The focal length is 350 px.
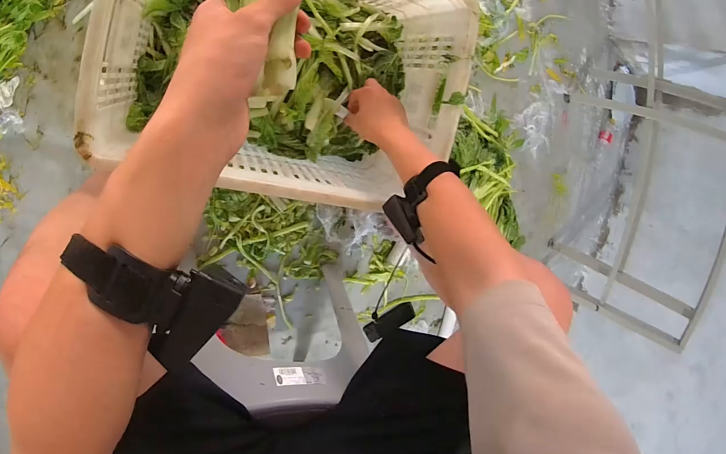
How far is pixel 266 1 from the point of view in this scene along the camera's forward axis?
17.4 cm

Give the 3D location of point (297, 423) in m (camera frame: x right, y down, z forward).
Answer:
(-0.082, 0.287, 0.440)

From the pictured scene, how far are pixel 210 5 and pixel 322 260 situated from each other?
72.4 centimetres

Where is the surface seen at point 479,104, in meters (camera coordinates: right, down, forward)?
(0.331, -0.325, 0.881)

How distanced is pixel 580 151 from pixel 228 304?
4.663 ft

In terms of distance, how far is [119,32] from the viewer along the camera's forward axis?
1.106 ft

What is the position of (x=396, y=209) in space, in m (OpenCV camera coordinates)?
(0.045, -0.023, 0.464)

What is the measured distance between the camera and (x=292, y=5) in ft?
0.629

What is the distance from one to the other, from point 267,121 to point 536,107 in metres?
0.857

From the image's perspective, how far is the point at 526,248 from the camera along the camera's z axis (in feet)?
3.953

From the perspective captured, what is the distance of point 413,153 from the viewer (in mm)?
464

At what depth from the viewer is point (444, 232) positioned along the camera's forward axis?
1.245 feet

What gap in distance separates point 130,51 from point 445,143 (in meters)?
0.530

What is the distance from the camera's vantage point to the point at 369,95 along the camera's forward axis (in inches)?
19.89

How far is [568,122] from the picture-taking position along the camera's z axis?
1.092 metres

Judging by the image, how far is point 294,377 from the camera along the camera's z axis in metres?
0.460

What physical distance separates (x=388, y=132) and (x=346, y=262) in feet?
1.603
